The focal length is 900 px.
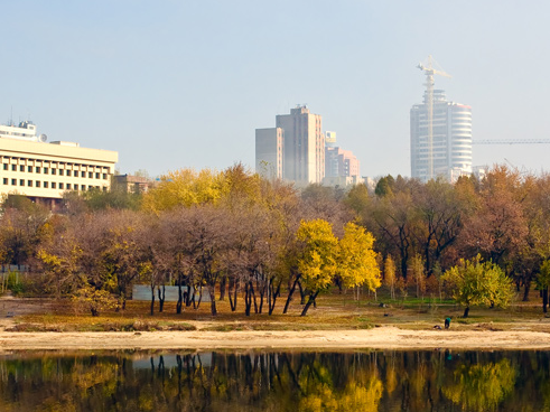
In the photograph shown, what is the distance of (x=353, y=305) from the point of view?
76.9 metres

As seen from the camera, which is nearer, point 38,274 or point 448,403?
point 448,403

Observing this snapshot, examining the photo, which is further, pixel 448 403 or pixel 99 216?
pixel 99 216

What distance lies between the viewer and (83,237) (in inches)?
2674

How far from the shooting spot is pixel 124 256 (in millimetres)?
66153

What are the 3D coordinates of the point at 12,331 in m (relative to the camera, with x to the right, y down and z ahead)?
(-17.17, 8.25, 58.81)

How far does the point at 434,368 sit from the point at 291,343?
1182 cm

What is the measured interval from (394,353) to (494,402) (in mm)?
16390

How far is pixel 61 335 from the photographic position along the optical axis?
58.1m

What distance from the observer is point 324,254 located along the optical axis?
218 ft

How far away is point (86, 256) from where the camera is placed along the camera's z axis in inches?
2596

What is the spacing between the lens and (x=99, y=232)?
68058mm

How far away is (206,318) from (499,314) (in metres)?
22.8

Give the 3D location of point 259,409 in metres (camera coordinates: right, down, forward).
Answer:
(-0.65, 8.41, 37.24)

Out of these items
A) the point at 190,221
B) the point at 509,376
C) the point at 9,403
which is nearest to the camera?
the point at 9,403

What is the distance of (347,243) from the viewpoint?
221 ft

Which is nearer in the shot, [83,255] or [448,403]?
[448,403]

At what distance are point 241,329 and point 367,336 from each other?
873 centimetres

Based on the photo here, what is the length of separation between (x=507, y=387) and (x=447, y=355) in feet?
37.0

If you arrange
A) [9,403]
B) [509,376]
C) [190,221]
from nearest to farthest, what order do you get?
[9,403] < [509,376] < [190,221]

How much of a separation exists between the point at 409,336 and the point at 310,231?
11385 millimetres

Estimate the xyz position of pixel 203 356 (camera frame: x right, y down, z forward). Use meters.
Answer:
(-4.27, 8.97, 53.53)

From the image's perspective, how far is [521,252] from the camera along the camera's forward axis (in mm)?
74936
